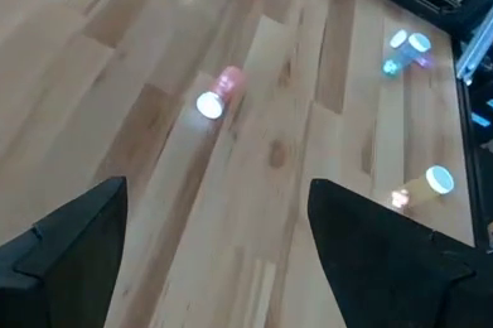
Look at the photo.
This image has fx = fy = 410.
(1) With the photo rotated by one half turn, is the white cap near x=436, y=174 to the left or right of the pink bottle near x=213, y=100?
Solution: left
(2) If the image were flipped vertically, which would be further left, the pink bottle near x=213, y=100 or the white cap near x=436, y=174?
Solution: the pink bottle
